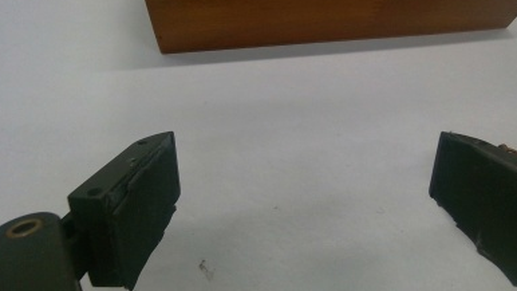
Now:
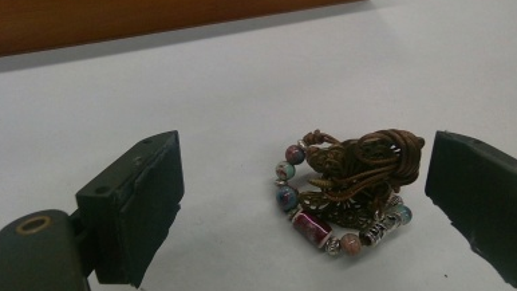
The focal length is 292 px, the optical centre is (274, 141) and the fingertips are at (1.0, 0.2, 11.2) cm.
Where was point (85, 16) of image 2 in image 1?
[272, 24]
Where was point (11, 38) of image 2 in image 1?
[213, 37]
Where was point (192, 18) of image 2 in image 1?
[351, 32]
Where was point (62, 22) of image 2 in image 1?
[254, 27]
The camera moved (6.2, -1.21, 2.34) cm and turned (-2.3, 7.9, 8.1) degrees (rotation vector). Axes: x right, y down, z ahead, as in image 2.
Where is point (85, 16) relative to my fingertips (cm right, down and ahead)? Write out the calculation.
In image 1: (272, 24)
Lens distortion: small
Corrected for the turn = (272, 24) rotated by (2.3, -7.9, -8.1) degrees = (213, 13)
Disparity in x = 213 - 85 = 128 px
Pixels from centre = 213 - 274 = -61 px
Depth = (focal length · move right - pixels from centre · move ahead) / disparity = (292 · 6.2 - (-61) · 2.34) / 128 = (1810.4 - (-142.74)) / 128 = 1953.14 / 128 = 15.3 cm
Right of the camera ≈ -10.1 cm
Down from the camera ≈ -6.6 cm
From the fingertips = (right, down, depth) - fingertips = (-10.1, -6.6, 15.3) - (1.0, 0.2, 11.2) = (-11.1, -6.8, 4.1) cm
Is that point where the fingertips would close? no
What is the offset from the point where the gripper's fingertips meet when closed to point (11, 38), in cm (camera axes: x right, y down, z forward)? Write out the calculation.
In image 1: (213, 37)
Lens distortion: small
Corrected for the turn = (213, 37) rotated by (2.3, -7.9, -8.1) degrees = (152, 32)
Disparity in x = 152 - 11 = 141 px
Pixels from centre = 152 - 274 = -122 px
Depth = (focal length · move right - pixels from centre · move ahead) / disparity = (292 · 6.2 - (-122) · 2.34) / 141 = (1810.4 - (-285.48)) / 141 = 2095.88 / 141 = 14.9 cm
Right of the camera ≈ -13.6 cm
Down from the camera ≈ -5.3 cm
From the fingertips = (right, down, depth) - fingertips = (-13.6, -5.3, 14.9) - (1.0, 0.2, 11.2) = (-14.6, -5.5, 3.7) cm
Is that point where the fingertips would close? no
